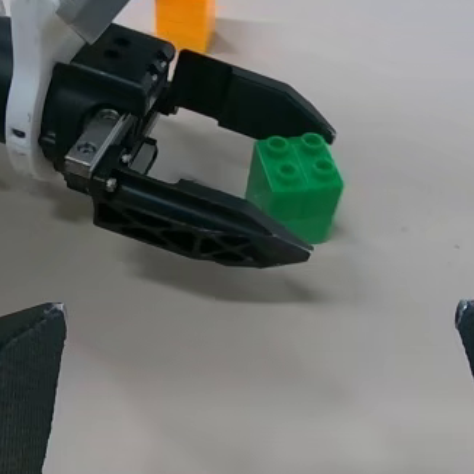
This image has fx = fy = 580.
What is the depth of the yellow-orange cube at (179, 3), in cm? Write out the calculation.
True size ~ 3.4 cm
Edge pixels: (152, 2), (215, 6)
Apparent size = sqrt((215 - 152)**2 + (6 - 2)**2) = 63 px
Depth = focal length * true size / apparent size = 580 * 3.4 / 63 = 31.3 cm
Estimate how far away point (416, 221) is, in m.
0.266
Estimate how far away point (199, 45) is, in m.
0.326
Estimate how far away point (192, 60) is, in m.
0.246
